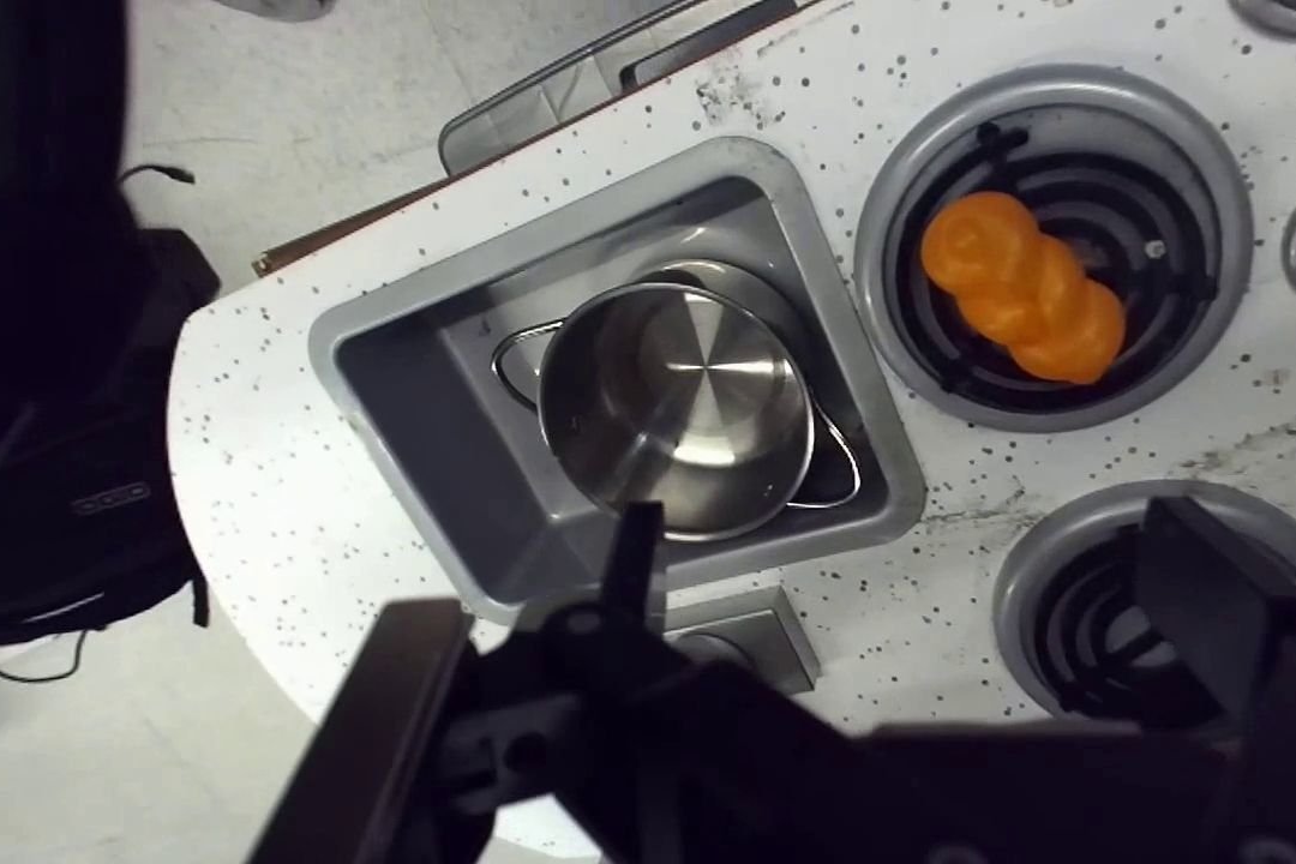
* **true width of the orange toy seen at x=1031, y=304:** 3.8 centimeters
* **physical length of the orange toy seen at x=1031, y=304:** 7.5 centimeters
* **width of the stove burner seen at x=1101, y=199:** 10.3 centimeters
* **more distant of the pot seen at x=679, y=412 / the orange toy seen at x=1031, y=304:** The pot
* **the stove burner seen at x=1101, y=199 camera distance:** 28.9 centimeters
